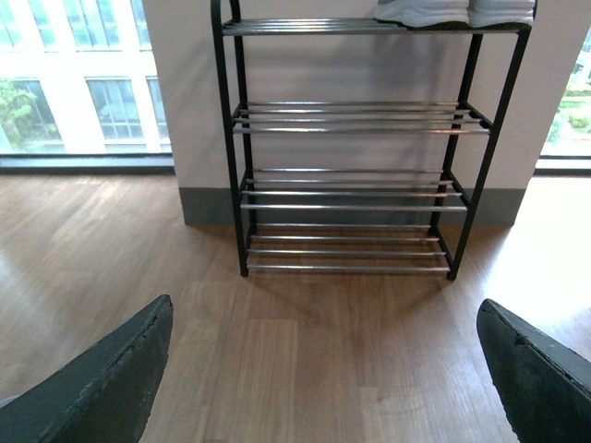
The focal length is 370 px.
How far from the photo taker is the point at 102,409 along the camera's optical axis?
0.068 metres

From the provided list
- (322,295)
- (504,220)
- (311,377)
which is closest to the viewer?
(311,377)

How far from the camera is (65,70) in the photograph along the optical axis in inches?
50.89

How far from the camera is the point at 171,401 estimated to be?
61.6cm

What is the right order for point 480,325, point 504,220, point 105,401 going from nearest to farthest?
point 105,401 < point 480,325 < point 504,220

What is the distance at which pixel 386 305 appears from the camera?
795mm

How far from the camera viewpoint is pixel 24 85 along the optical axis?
52.21 inches

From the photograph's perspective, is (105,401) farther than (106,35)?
No

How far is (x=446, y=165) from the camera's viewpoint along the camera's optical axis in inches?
37.23

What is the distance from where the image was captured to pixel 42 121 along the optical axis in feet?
4.570

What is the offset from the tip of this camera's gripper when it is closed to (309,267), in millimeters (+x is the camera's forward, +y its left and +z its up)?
(781, -26, -76)

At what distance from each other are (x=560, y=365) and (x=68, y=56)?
62.44 inches

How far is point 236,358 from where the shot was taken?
2.252ft

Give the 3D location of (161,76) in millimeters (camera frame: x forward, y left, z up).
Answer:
(847, 312, 348)

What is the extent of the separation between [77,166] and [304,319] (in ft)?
3.684

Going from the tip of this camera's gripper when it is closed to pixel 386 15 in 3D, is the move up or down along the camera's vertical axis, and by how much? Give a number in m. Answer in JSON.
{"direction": "up", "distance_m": 0.371}

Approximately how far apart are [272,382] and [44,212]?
0.972 m

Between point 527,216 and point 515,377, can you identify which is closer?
point 515,377

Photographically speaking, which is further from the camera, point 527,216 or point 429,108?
point 527,216

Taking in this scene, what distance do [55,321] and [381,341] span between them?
671 mm

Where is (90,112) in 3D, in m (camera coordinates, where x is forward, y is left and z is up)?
(1.369, 0.772, 0.428)

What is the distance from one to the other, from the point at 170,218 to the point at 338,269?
0.556 metres

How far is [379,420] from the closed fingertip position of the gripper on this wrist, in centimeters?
57.8

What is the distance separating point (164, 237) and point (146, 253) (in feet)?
0.268

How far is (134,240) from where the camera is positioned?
40.01 inches

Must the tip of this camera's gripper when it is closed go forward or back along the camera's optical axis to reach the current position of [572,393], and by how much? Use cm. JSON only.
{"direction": "back", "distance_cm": 3.2}

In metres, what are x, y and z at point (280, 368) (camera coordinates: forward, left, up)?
(0.668, 0.028, -0.260)
